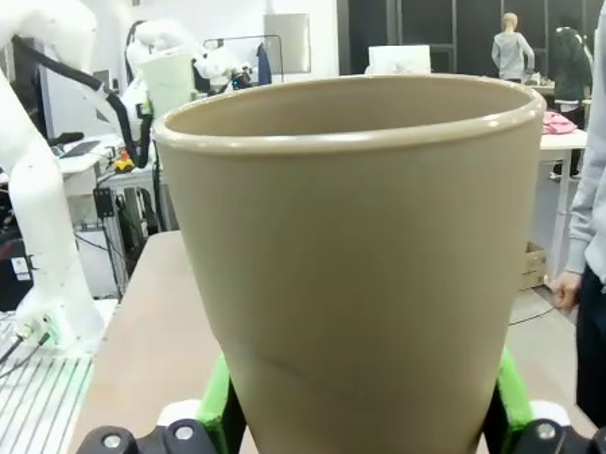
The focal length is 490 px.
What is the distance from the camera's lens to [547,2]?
554.0 centimetres

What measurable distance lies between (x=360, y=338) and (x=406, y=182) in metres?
0.026

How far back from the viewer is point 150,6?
546.2cm

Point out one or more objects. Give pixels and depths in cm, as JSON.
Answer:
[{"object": "tan cup", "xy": [353, 276], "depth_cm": 6.7}]

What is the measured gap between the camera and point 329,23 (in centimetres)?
580.9

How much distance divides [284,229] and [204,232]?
0.62 inches

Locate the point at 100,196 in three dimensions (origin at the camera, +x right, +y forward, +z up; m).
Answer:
(-1.095, 2.470, 0.166)

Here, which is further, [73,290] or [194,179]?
[73,290]

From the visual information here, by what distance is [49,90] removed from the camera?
4589 millimetres

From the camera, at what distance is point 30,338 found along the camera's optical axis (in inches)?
34.79

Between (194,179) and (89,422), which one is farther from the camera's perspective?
(89,422)

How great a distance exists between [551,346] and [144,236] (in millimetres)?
2371

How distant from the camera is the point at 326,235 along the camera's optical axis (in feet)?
0.212

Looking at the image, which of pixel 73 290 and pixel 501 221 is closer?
pixel 501 221

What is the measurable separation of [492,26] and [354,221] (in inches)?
279.39

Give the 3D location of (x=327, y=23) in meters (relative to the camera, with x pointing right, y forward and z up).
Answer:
(0.295, 5.805, 2.583)

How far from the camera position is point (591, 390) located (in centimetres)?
81.8

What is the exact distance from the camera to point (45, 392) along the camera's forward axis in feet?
2.604
